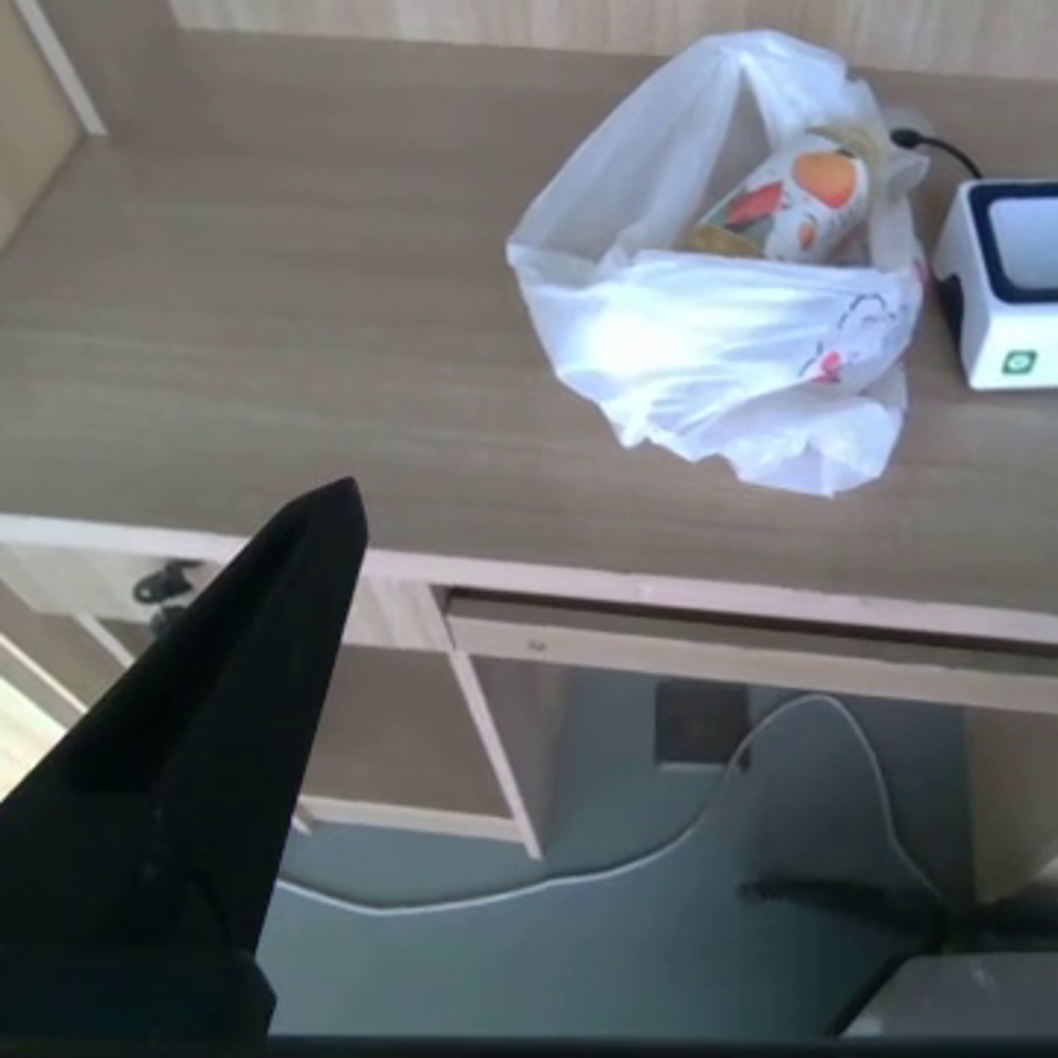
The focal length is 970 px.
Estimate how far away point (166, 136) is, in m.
0.69
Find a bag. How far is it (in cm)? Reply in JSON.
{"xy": [712, 280], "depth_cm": 43.2}
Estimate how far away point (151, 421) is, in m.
0.55
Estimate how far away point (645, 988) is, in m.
1.03
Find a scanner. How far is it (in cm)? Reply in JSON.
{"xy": [1044, 280], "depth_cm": 53.4}
